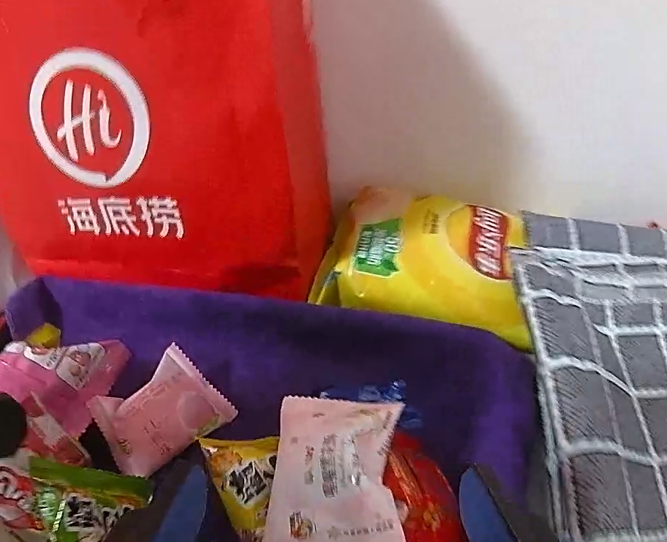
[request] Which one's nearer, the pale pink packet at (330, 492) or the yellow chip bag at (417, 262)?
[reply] The pale pink packet is nearer the lens.
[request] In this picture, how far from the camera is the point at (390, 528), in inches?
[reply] Roughly 5.5 in.
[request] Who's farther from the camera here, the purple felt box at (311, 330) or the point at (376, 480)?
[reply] Looks like the purple felt box at (311, 330).
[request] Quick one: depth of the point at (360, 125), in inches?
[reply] The point at (360, 125) sits about 12.3 in away.
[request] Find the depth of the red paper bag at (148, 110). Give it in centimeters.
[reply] Somewhere near 20.0 cm.
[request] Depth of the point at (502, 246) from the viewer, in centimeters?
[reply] Looks like 28.7 cm.
